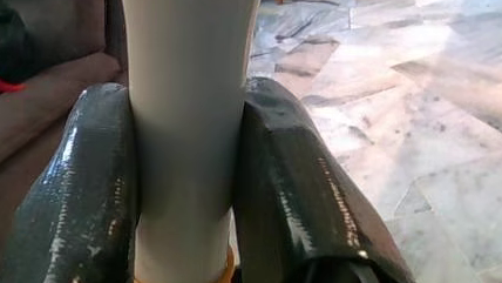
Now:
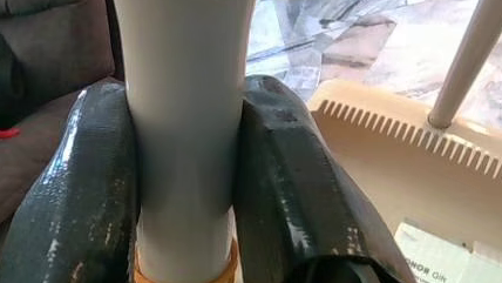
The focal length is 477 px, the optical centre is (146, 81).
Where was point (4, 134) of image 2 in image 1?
[12, 88]
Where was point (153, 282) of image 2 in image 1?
moved
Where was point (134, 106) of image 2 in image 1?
on the gripper
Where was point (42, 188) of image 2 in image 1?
on the gripper
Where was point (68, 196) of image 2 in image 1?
on the gripper
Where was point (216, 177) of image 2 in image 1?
on the gripper
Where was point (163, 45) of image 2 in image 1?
moved
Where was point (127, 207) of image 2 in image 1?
on the gripper
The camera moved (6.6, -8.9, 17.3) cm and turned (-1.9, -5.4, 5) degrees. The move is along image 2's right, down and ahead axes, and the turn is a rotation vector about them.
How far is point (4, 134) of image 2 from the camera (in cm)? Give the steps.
Same point in image 1: (12, 88)
Lens distortion: small
Corrected for the turn = (12, 88) rotated by (1.9, 5.4, -5) degrees = (60, 82)
Disparity in x = 60 - 4 = 56 px
Pixels from centre = 60 - 146 = -86 px
Depth = (focal length · move right - pixels from centre · move ahead) / disparity = (477 · 6.6 - (-86) · 17.3) / 56 = (3148.2 - (-1487.8)) / 56 = 4636 / 56 = 82.8 cm
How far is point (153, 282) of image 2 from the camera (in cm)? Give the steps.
Same point in image 1: it moved, so can't triangulate
Estimated depth ≈ 10.1 cm
